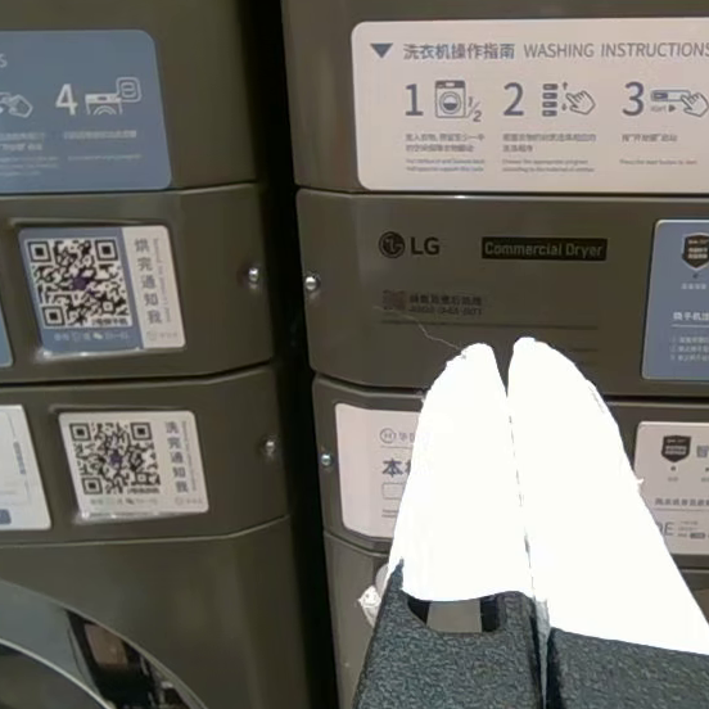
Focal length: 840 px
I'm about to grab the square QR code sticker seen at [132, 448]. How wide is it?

9.6 centimetres.

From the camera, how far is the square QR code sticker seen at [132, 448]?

61.8 centimetres.

